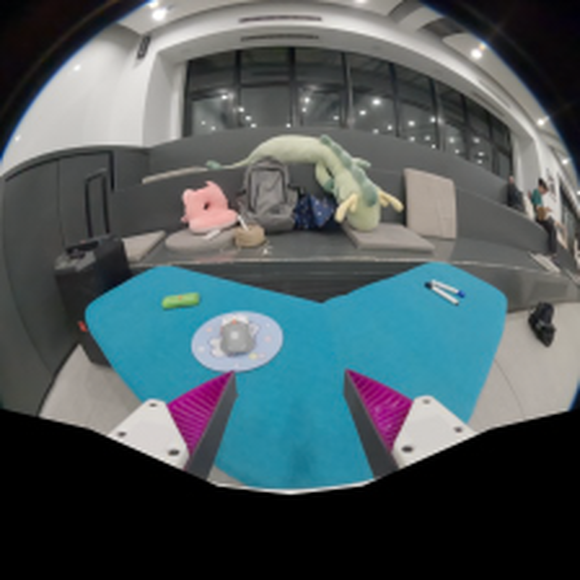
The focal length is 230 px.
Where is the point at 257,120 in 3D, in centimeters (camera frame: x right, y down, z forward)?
(-40.4, -209.0, 221.0)

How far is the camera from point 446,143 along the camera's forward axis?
7.354 ft

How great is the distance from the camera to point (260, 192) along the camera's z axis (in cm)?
116.8

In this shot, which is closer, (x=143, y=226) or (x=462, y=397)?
(x=462, y=397)

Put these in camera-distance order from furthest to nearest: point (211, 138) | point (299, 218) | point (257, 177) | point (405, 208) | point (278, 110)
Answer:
point (278, 110) → point (211, 138) → point (405, 208) → point (299, 218) → point (257, 177)

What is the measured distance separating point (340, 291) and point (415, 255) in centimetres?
43.1

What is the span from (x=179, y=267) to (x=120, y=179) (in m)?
1.21

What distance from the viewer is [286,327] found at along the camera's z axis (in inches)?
20.39

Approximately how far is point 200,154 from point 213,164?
0.25 metres

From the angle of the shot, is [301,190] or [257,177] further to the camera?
[301,190]

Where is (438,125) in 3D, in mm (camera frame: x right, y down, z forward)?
(2260, -2485, 2111)

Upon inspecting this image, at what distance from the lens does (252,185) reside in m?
1.14

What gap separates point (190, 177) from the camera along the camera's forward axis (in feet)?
4.01

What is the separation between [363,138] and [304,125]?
1087 millimetres

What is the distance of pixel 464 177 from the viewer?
5.590ft

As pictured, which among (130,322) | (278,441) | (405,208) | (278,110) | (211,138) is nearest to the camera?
(278,441)

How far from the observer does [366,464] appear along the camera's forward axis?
8.93 inches

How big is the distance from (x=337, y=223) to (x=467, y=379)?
1.20 metres

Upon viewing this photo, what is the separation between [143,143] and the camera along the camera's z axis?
1.48m

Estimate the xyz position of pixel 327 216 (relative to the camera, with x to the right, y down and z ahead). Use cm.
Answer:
(20.5, -40.0, 119.2)

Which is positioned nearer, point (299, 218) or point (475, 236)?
point (299, 218)

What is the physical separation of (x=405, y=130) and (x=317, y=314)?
3.24m

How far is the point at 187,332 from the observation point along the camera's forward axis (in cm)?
49.1
